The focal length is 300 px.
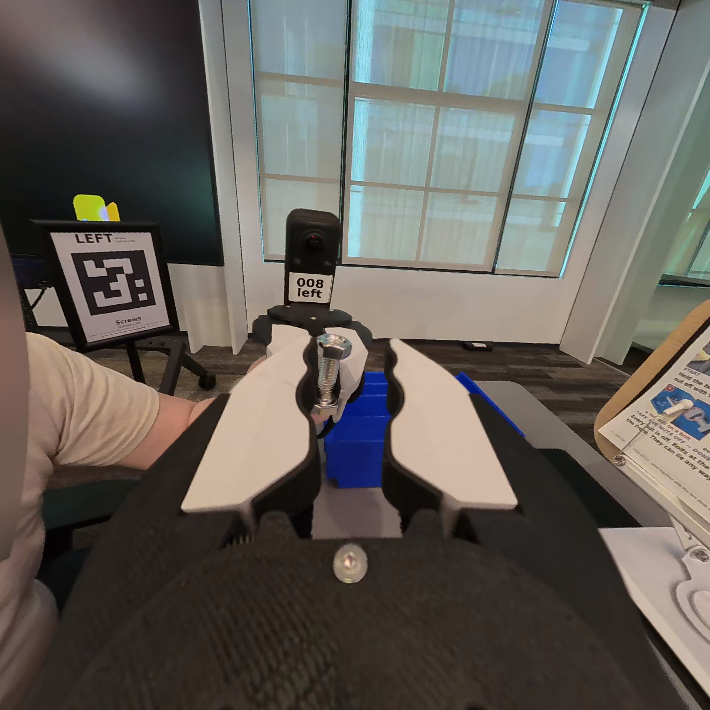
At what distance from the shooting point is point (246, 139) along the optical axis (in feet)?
7.761

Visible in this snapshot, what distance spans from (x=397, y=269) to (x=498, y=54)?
5.803ft

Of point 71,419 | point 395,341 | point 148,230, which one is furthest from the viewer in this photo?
point 148,230

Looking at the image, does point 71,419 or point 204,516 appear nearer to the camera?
point 204,516

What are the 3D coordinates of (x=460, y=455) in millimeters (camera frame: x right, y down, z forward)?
(26, 25, 74)

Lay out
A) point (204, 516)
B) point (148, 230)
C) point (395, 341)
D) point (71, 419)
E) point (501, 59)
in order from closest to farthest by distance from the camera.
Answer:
point (204, 516), point (395, 341), point (71, 419), point (148, 230), point (501, 59)

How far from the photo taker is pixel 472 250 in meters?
2.904

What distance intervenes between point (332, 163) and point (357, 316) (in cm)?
134.6

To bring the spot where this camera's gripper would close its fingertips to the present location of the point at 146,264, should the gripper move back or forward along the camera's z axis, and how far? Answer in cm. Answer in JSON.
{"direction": "forward", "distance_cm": 66.4}

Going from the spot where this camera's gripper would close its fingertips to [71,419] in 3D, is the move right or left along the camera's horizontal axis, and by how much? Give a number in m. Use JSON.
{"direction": "left", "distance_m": 0.311}

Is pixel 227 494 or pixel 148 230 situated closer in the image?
pixel 227 494

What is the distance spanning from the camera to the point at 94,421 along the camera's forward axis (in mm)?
347

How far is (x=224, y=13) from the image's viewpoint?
6.801 ft

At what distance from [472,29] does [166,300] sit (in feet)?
10.039

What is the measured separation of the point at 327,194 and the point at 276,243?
24.68 inches

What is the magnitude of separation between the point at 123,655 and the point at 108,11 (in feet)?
5.662

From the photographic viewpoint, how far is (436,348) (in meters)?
3.044

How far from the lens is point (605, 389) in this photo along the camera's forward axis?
2.448 meters

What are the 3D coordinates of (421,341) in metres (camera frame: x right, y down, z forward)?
(0.707, -0.139, 3.154)

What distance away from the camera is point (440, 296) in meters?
2.972

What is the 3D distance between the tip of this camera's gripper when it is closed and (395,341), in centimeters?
2.9

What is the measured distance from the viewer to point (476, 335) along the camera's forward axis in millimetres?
3149

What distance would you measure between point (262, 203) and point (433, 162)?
1538 mm

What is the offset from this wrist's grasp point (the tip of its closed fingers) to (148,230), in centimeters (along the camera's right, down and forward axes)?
(-54.6, -32.2, 64.3)

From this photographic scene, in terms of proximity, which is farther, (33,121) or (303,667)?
(33,121)

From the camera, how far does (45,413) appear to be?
0.305 m

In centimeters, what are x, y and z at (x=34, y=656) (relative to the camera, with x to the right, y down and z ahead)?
(-33.9, 31.9, 31.5)
